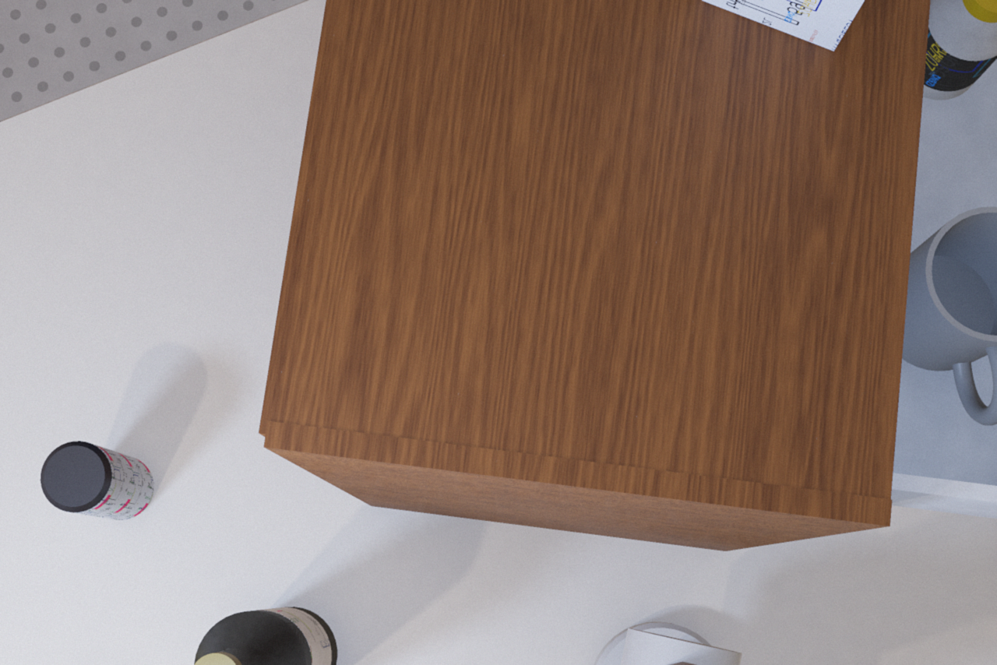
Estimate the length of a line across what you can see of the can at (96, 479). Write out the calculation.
Actual size ≈ 5.1 cm
Edges: (91, 516), (102, 447)
Size in the image = sqrt((102 - 91)^2 + (516 - 447)^2) = 70 px
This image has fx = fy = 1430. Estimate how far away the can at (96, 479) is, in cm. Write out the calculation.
Depth = focal length * actual size / size in the image = 1430 * 5.1 / 70 = 104.2 cm
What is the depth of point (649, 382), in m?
0.67
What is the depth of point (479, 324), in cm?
67.9
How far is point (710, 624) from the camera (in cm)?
116.0
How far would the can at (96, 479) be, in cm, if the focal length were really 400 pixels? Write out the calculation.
Depth = focal length * actual size / size in the image = 400 * 5.1 / 70 = 29.1 cm
